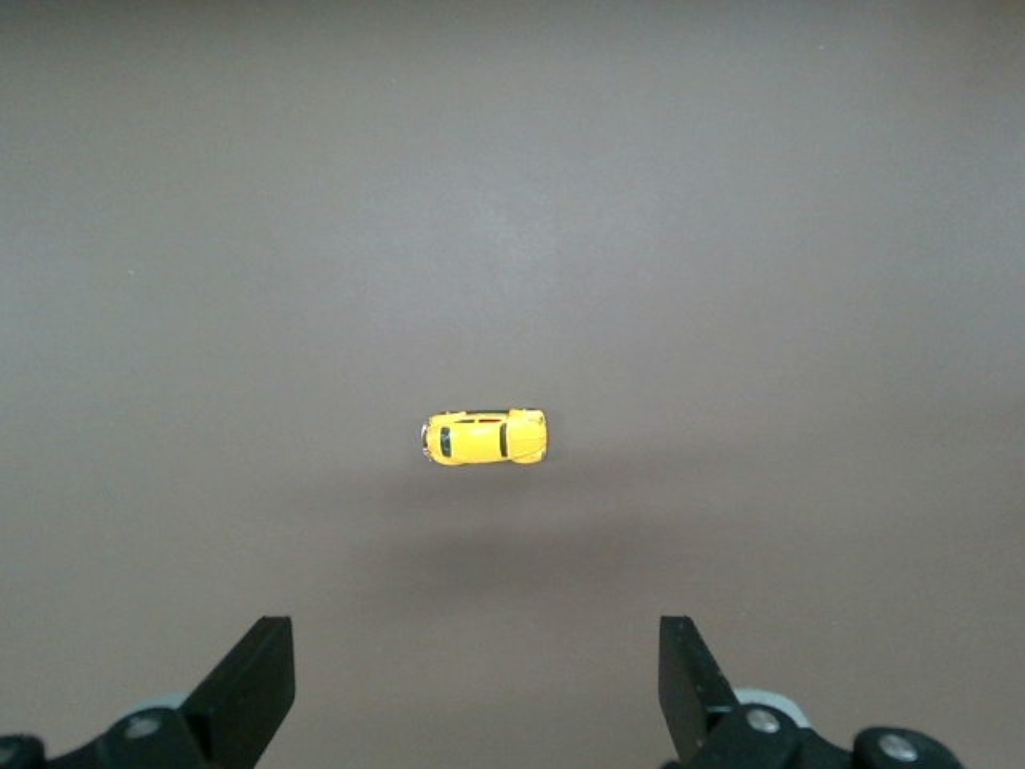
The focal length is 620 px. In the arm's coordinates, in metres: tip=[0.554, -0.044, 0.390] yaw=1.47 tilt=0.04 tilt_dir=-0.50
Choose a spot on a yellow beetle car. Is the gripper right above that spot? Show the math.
Yellow beetle car: at (514, 433)
Where the gripper would land: (512, 407)
Error right in the picture ≈ 0.002 m
Error up in the picture ≈ -0.019 m
Picture right, in the arm's axes = (cos(yaw), sin(yaw)) = (cos(1.47), sin(1.47)) = (0.101, 0.995)
Picture up, in the arm's axes = (-sin(yaw), cos(yaw)) = (-0.995, 0.101)
Move = error right × picture right + error up × picture up = 0.002 × (0.101, 0.995) + (-0.019) × (-0.995, 0.101) = (0.019, 0.000) m
New position = tip + move = (0.554, -0.044) + (0.019, 0.000) = (0.573, -0.044) m
Length of the move = √(0.019² + 0.000²) = 0.019 m
Lined up (within 0.02 m)? 0.019 < 0.02, so yes
